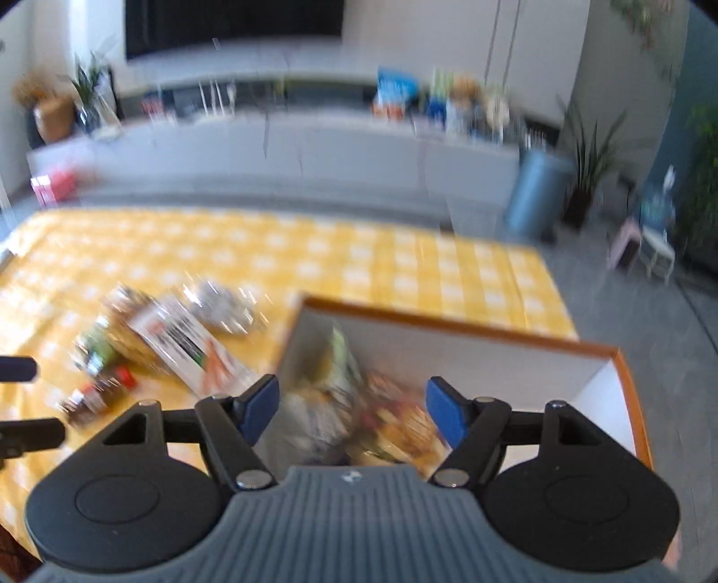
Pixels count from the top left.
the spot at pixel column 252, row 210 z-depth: 1.3 m
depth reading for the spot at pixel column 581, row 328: 1.0 m
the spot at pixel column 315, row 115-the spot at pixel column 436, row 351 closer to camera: the spot at pixel column 436, row 351
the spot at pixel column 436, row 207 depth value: 1.5 m
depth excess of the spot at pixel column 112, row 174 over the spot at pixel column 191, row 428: 1.4 m
